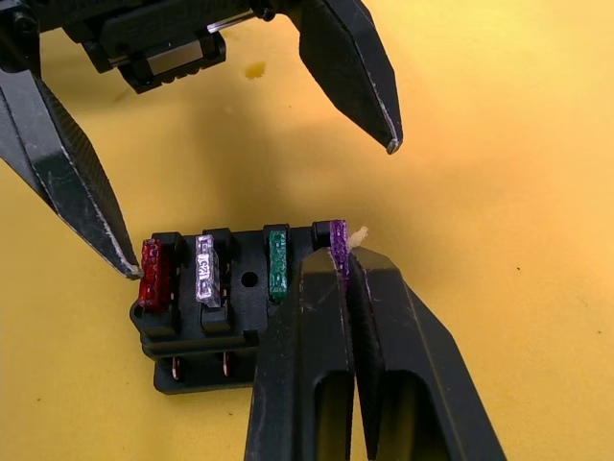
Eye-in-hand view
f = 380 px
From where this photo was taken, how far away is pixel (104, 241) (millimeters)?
88
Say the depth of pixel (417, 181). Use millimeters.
156
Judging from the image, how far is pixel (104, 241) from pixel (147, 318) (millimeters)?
32
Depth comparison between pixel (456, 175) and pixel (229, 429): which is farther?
pixel (456, 175)
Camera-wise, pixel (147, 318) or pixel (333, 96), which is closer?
pixel (147, 318)
